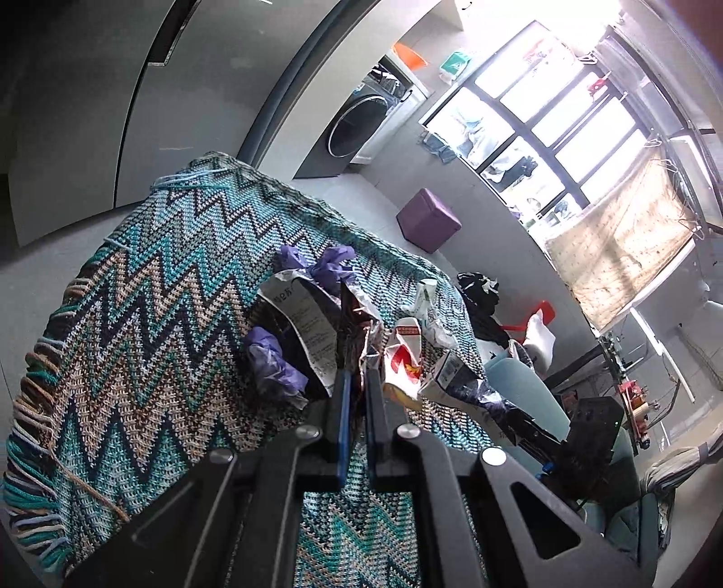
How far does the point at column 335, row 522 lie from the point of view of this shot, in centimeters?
~18.2 centimeters.

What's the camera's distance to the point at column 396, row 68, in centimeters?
~113.9 centimeters.

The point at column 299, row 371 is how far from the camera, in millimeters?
~232 millimeters.

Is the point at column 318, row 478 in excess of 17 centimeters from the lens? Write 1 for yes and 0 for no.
0

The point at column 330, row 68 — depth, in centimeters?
~76.5 centimeters.

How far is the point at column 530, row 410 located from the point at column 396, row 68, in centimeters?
~177.9 centimeters.

